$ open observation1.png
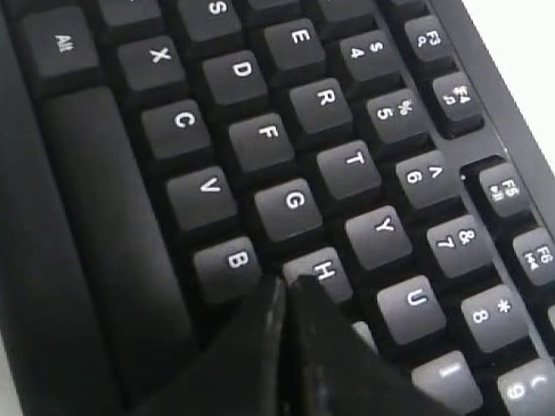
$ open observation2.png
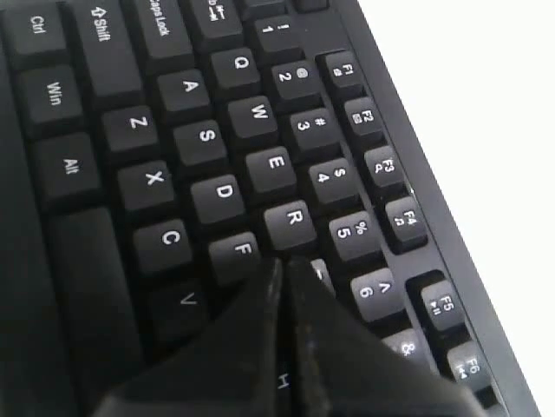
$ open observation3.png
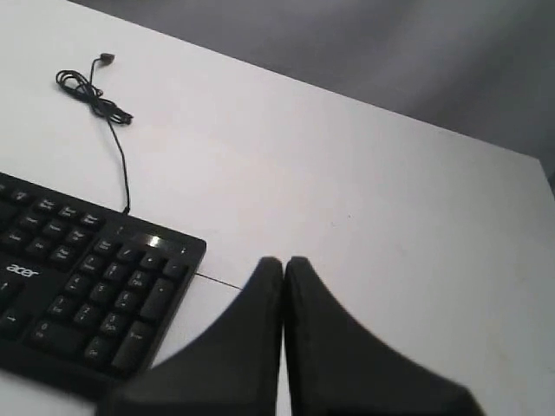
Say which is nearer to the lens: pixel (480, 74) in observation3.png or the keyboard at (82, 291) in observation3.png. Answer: The keyboard at (82, 291) in observation3.png
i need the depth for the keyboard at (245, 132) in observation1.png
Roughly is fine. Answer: 142 mm
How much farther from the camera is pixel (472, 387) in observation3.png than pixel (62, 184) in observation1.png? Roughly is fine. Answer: 207 mm
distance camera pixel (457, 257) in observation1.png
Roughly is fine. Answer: 143 mm
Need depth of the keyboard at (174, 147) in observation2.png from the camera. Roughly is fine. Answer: 135 mm
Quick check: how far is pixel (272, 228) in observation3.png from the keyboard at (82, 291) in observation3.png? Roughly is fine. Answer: 181 mm
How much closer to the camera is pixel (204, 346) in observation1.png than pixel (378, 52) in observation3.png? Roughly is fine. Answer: 738 mm
